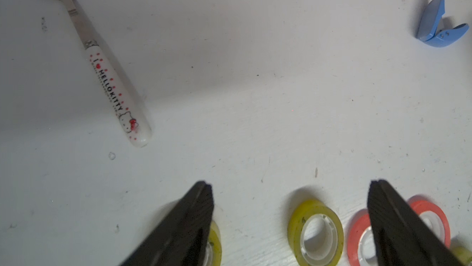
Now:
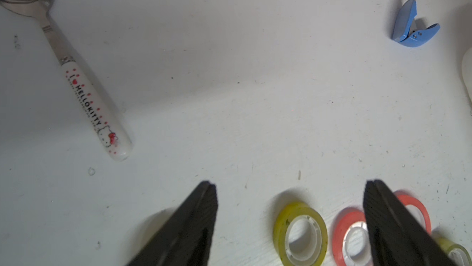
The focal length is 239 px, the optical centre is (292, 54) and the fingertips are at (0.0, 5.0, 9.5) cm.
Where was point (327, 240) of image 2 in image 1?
[343, 240]
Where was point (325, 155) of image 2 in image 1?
[342, 154]
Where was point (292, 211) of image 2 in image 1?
[308, 209]
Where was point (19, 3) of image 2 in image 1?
out of view
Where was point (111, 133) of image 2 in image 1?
[132, 119]
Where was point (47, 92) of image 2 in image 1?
[71, 75]
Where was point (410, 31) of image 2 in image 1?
[437, 30]
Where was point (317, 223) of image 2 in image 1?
[333, 223]
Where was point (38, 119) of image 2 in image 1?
[63, 101]
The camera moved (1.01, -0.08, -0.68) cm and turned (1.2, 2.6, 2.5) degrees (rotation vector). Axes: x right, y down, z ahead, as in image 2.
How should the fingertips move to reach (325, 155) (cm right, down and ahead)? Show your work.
Match in image 1: (342, 154)
Lens distortion: small
With the camera's turn undone = (342, 154) rotated by (-1.2, -2.6, -2.5) degrees = (336, 157)
Parallax in x = 336 − 325 = 11 px
Pixels from centre = 336 − 292 = 44 px
Depth = (focal length × move right − pixels from centre × move ahead) ÷ parallax = (239 × 1.01 − 44 × (-0.68)) ÷ 11 = (241.39 − (-29.92)) ÷ 11 = 271.31 ÷ 11 = 24.7 cm
Right of the camera ≈ 3.4 cm
Down from the camera ≈ 9.7 cm
From the fingertips = (right, down, depth) − fingertips = (3.4, 9.7, 24.7) − (0.0, 5.0, 9.5) = (3.4, 4.7, 15.2) cm
Between the fingers? no
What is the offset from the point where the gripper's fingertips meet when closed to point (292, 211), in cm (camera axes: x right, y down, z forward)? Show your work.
Match in image 1: (308, 209)
Lens distortion: small
With the camera's turn undone = (308, 209) rotated by (-1.2, -2.6, -2.5) degrees = (304, 215)
Parallax in x = 304 − 292 = 12 px
Pixels from centre = 304 − 292 = 12 px
Depth = (focal length × move right − pixels from centre × move ahead) ÷ parallax = (239 × 1.01 − 12 × (-0.68)) ÷ 12 = (241.39 − (-8.16)) ÷ 12 = 249.55 ÷ 12 = 20.8 cm
Right of the camera ≈ 0.0 cm
Down from the camera ≈ 12.8 cm
From the fingertips = (right, down, depth) − fingertips = (0.0, 12.8, 20.8) − (0.0, 5.0, 9.5) = (0.0, 7.8, 11.3) cm
Between the fingers? no
